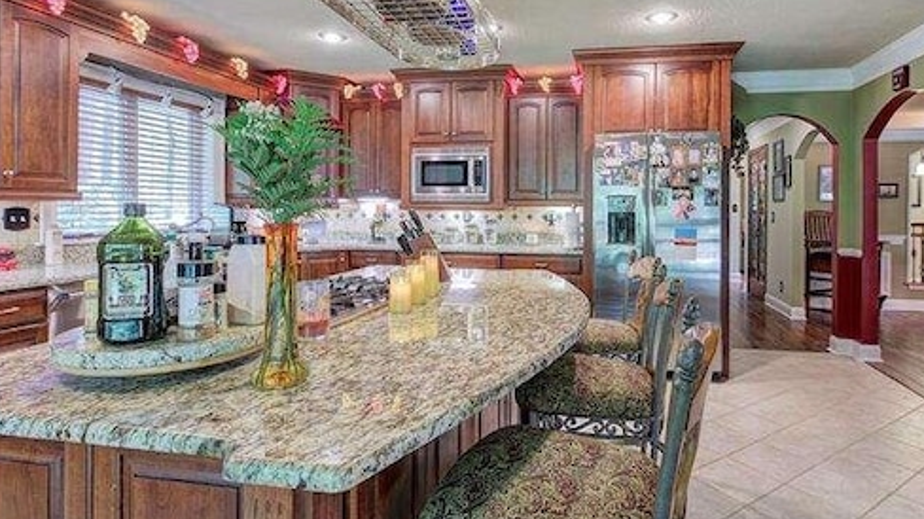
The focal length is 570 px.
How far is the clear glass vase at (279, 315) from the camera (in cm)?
114.5
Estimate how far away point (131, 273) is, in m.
1.22
